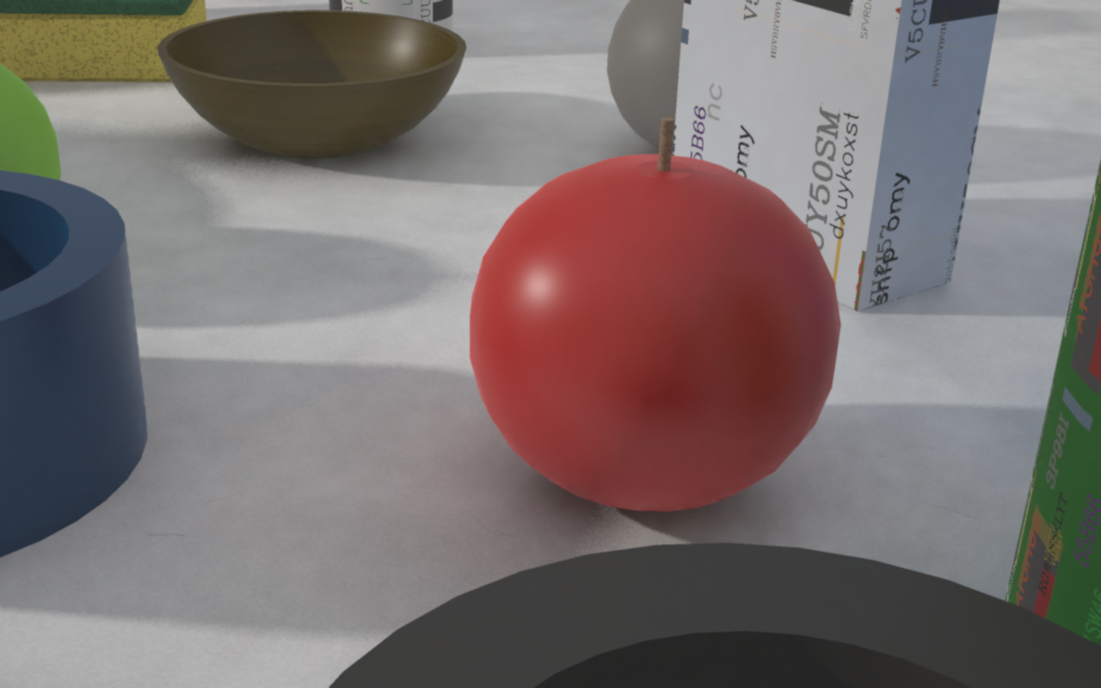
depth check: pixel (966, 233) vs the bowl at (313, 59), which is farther bowl at (313, 59)
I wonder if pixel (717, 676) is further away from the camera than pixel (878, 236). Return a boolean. False
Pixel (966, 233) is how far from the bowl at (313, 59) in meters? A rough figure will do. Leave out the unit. 0.25
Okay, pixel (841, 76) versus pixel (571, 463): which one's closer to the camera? pixel (571, 463)
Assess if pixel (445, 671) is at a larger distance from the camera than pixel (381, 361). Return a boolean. False
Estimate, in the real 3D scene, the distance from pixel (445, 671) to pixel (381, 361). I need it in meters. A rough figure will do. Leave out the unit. 0.18
